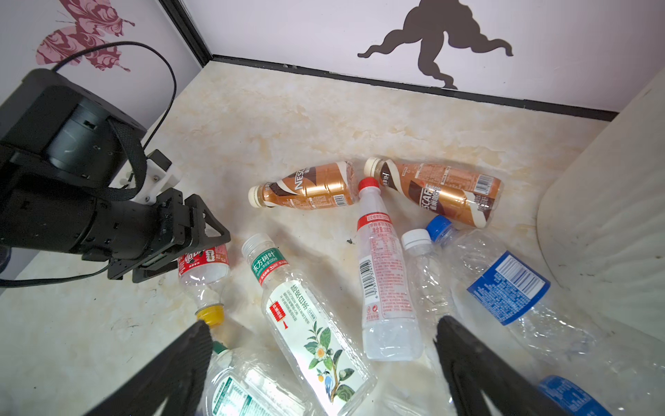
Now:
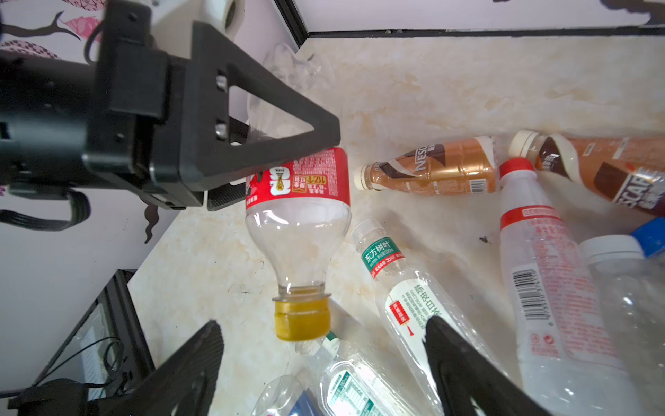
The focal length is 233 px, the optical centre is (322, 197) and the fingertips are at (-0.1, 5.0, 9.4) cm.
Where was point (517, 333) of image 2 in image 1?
[362, 309]
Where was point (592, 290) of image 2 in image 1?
[401, 269]
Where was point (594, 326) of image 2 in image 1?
[399, 293]
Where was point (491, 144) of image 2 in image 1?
[346, 167]
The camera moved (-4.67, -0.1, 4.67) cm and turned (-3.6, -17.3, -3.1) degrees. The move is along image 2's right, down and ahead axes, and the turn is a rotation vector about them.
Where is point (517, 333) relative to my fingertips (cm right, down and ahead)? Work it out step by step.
Match in image 1: (362, 309)
Lens distortion: small
With the camera's turn undone = (362, 309) rotated by (3.6, 17.3, 3.1) degrees = (432, 306)
Parallax in x = 432 - 517 = -85 px
Pixels from centre = 432 - 322 = 110 px
Depth = (focal length * move right - pixels from centre * move ahead) / parallax = (233 * (-4.67) - 110 * 4.67) / (-85) = (-1088.11 - 513.7) / (-85) = -1601.81 / (-85) = 18.8 cm
Right of the camera ≈ 15.8 cm
Down from the camera ≈ 10.3 cm
From the fingertips = (right, down, depth) - fingertips = (15.8, 10.3, 18.8) - (-0.1, 5.0, 9.4) = (15.9, 5.3, 9.4) cm
Would the fingertips close on that exact spot? no
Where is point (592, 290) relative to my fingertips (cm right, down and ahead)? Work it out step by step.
Match in image 1: (401, 269)
Lens distortion: small
With the camera's turn undone = (401, 269) rotated by (3.6, 17.3, 3.1) degrees = (484, 270)
Parallax in x = 484 - 592 = -108 px
Pixels from centre = 484 - 322 = 162 px
Depth = (focal length * move right - pixels from centre * move ahead) / parallax = (233 * (-4.67) - 162 * 4.67) / (-108) = (-1088.11 - 756.54) / (-108) = -1844.65 / (-108) = 17.1 cm
Right of the camera ≈ 19.8 cm
Down from the camera ≈ 6.4 cm
From the fingertips = (right, down, depth) - fingertips = (19.8, 6.4, 17.1) - (-0.1, 5.0, 9.4) = (19.9, 1.4, 7.7) cm
Would the fingertips close on that exact spot? no
